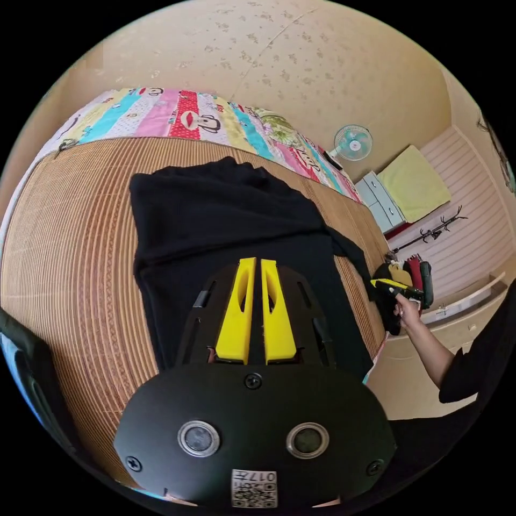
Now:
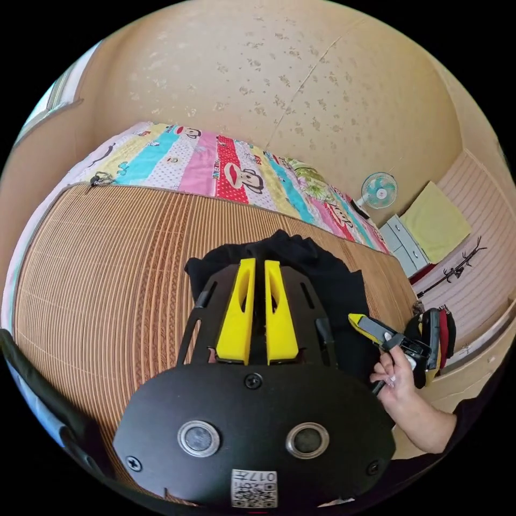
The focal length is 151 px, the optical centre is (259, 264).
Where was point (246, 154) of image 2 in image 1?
[208, 104]
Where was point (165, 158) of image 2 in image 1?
[125, 115]
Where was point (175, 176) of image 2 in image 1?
[132, 126]
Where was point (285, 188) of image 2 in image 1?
[245, 130]
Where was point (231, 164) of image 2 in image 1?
[190, 112]
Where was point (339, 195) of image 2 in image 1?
[311, 145]
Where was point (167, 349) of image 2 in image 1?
[107, 255]
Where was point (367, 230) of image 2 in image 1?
[337, 178]
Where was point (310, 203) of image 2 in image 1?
[273, 146]
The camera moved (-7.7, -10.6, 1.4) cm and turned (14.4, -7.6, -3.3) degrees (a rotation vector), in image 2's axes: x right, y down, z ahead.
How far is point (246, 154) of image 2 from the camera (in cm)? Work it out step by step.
Same point in image 1: (208, 104)
Lens distortion: too large to triangulate
Depth ≈ 73.0 cm
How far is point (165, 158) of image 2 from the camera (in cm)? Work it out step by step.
Same point in image 1: (125, 115)
Lens distortion: too large to triangulate
Depth ≈ 42.1 cm
